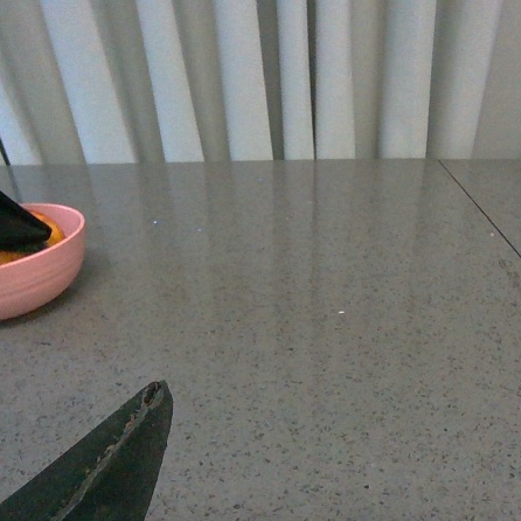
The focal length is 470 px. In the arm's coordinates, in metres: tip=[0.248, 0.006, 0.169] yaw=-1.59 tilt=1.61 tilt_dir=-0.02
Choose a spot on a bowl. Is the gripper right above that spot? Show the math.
Bowl: pixel (4, 282)
Where the gripper would land: below the picture
Gap right in the picture ≈ -0.207 m
Gap up in the picture ≈ 0.186 m
Picture right, in the arm's axes = (cos(yaw), sin(yaw)) = (cos(-1.59), sin(-1.59)) = (-0.019, -1.000)
Picture up, in the arm's axes = (-sin(yaw), cos(yaw)) = (1.000, -0.019)
Move = gap right × picture right + gap up × picture up = -0.207 × (-0.019, -1.000) + 0.186 × (1.000, -0.019) = (0.190, 0.203) m
Goal = tip + move = (0.248, 0.006) + (0.190, 0.203) = (0.438, 0.209) m
Distance to move = √(0.190² + 0.203²) = 0.278 m
Lined up (within 0.02 m)? 0.278 ≥ 0.02, so no
